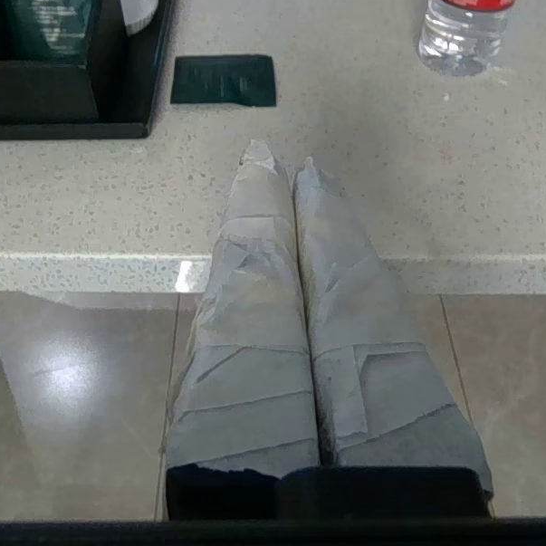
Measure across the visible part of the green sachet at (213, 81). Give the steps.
Actual span: about 8.1 cm
Edges: (172, 81), (275, 81)
Span in pixels = 275 - 172 = 103 px
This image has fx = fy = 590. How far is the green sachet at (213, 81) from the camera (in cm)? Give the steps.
Depth = focal length * actual span / span in pixels = 590 * 8.1 / 103 = 46.4 cm
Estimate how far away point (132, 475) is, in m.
1.128
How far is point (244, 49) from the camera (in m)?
0.485
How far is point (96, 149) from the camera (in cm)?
40.8
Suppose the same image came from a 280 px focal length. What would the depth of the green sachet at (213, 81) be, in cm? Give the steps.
Depth = focal length * actual span / span in pixels = 280 * 8.1 / 103 = 22.0 cm
